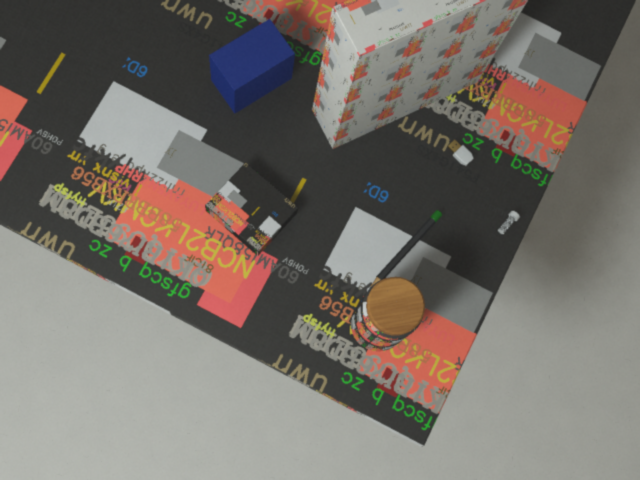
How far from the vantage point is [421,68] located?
102.8cm

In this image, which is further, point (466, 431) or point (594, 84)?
point (466, 431)

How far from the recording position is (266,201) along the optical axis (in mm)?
1114

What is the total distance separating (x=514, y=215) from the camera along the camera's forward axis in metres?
1.15

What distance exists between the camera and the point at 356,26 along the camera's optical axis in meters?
0.90

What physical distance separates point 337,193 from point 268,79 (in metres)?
0.16

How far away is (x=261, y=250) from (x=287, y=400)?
787 millimetres

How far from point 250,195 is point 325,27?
24.4cm

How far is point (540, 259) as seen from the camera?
76.72 inches

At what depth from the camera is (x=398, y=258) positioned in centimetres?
113.2

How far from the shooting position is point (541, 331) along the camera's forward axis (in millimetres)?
1916

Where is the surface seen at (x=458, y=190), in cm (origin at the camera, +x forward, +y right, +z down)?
(116.5, 16.7, -6.0)

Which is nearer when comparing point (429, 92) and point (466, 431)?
point (429, 92)

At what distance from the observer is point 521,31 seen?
121.9 centimetres

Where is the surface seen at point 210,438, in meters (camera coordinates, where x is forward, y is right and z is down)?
(1.821, -0.206, 0.374)

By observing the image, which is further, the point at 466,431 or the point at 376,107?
the point at 466,431

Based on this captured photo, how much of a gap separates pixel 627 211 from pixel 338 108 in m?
1.12
